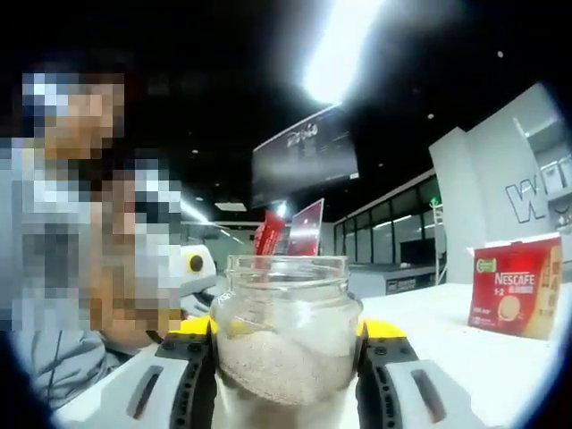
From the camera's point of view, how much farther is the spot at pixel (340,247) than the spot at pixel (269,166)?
About 4.71 meters.

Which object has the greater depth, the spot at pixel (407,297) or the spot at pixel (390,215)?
The spot at pixel (390,215).

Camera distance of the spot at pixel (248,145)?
About 2.63 meters.

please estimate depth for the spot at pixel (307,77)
About 1.45 meters.

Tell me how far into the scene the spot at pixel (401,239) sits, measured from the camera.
About 3.72 meters.

